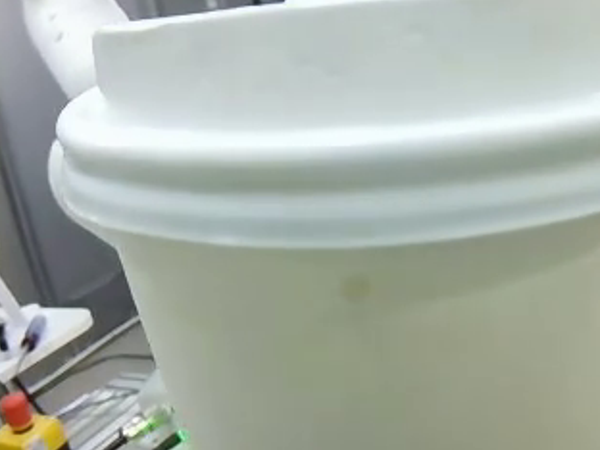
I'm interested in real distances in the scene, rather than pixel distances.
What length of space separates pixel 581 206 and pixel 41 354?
1.001 m

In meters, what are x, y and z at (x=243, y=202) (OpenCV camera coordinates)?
(-0.005, -0.002, 0.059)

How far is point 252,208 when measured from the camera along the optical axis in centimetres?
5.9

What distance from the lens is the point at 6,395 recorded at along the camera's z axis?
0.887 m

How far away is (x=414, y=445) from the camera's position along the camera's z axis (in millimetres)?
68

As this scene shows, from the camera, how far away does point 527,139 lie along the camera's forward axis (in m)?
0.054

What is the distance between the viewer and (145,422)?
76.4 centimetres

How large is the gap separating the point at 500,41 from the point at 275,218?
0.024m

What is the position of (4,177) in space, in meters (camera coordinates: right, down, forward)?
(-1.439, -0.226, 3.197)

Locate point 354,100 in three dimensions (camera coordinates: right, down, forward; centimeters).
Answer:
(0.4, -1.0, 5.7)

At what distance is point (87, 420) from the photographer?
0.952m

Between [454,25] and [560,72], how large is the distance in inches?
0.42

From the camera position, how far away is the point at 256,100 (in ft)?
0.196

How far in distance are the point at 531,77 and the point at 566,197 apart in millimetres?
11

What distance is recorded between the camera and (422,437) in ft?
0.220

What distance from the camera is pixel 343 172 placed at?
5.5 centimetres
